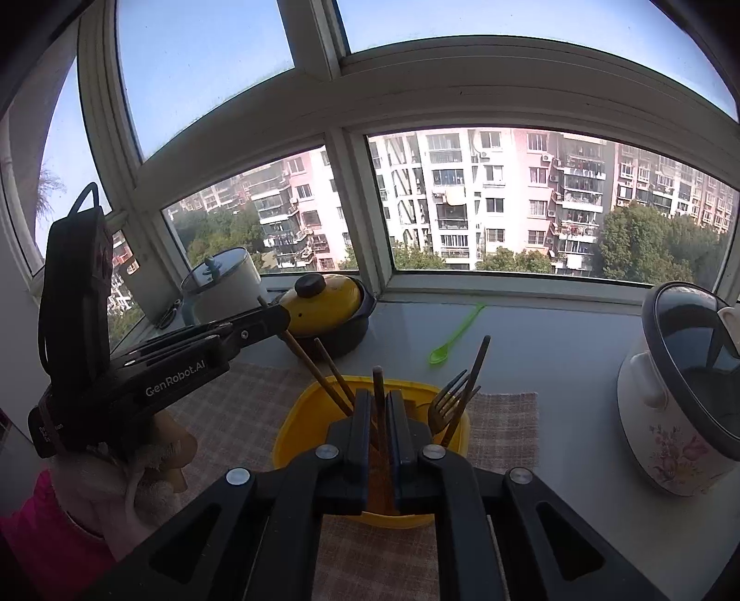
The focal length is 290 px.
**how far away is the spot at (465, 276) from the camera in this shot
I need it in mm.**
530 mm

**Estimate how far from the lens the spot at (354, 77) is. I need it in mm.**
289 mm

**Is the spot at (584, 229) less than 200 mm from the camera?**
No

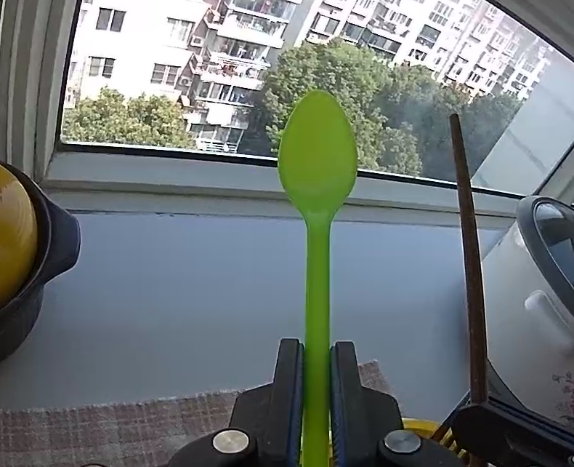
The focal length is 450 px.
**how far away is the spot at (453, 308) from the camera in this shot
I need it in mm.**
500 mm

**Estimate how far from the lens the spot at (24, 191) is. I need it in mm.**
267 mm

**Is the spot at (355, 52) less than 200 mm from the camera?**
No

